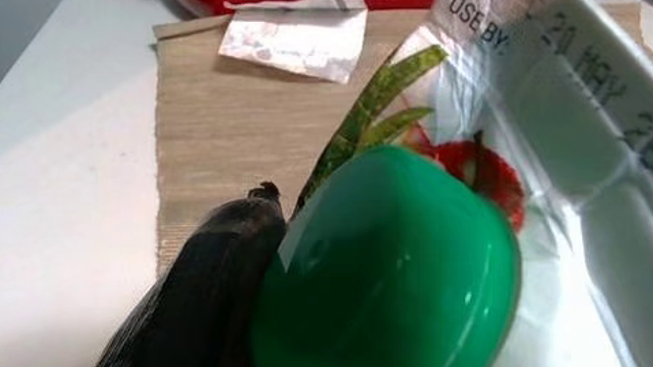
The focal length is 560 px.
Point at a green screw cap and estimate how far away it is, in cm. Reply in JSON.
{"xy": [385, 310], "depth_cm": 5.9}
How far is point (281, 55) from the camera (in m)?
0.290
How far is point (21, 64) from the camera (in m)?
0.293
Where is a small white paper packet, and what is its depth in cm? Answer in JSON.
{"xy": [295, 41], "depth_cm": 29.7}
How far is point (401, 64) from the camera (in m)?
0.081
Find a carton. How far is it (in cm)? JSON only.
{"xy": [556, 233], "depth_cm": 6.6}
